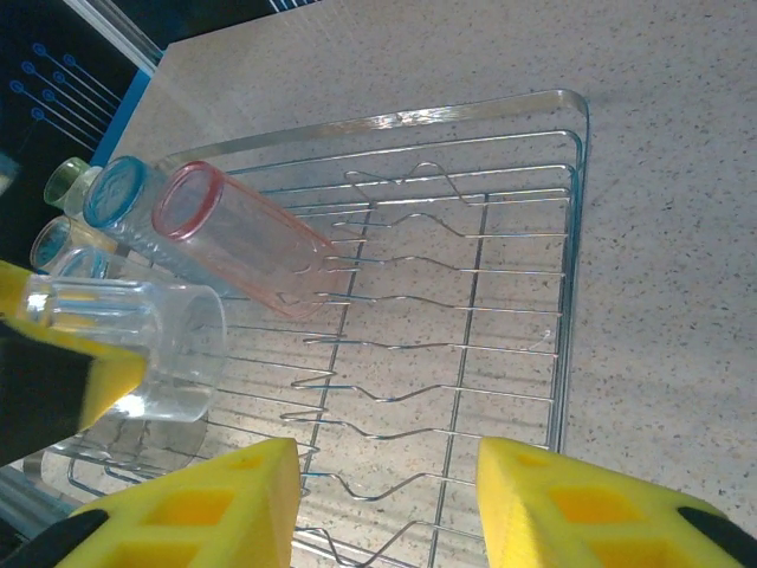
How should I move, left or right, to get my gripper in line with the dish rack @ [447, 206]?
Right
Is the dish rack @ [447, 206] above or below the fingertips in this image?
Above
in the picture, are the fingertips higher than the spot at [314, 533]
Yes
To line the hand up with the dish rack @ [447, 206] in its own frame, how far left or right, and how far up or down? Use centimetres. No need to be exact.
Right: 6 cm / down: 5 cm
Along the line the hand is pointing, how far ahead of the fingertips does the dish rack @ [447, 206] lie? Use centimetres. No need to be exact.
34 cm
